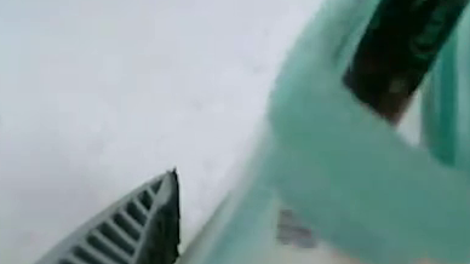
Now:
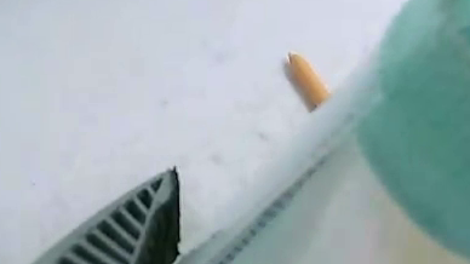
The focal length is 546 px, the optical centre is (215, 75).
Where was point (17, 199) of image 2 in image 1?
[45, 177]
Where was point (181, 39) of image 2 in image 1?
[214, 44]
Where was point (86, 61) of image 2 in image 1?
[122, 53]
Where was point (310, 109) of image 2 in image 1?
hidden
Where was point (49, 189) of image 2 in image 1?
[76, 172]
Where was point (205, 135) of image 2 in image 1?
[229, 139]
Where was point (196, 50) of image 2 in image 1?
[228, 56]
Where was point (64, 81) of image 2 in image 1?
[99, 71]
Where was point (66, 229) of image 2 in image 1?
[89, 212]
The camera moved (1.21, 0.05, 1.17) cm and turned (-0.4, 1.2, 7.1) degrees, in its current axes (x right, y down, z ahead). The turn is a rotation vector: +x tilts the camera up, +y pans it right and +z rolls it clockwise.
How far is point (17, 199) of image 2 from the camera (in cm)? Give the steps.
Same point in image 1: (45, 177)
Lens distortion: small
Without the rotation = (45, 177) rotated by (0.4, -1.2, -7.1) degrees = (46, 195)
Parallax in x = 46 - 17 = 29 px
Pixels from centre = 46 - 215 = -169 px
Depth = (focal length · move right - pixels from centre · move ahead) / parallax = (546 · 1.21 - (-169) · 1.17) / 29 = (660.66 - (-197.73)) / 29 = 858.39 / 29 = 29.6 cm
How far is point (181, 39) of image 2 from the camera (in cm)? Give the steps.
Same point in image 1: (214, 44)
Lens distortion: small
Without the rotation = (214, 44) rotated by (0.4, -1.2, -7.1) degrees = (199, 41)
Parallax in x = 199 - 181 = 18 px
Pixels from centre = 199 - 215 = -16 px
Depth = (focal length · move right - pixels from centre · move ahead) / parallax = (546 · 1.21 - (-16) · 1.17) / 18 = (660.66 - (-18.72)) / 18 = 679.38 / 18 = 37.7 cm
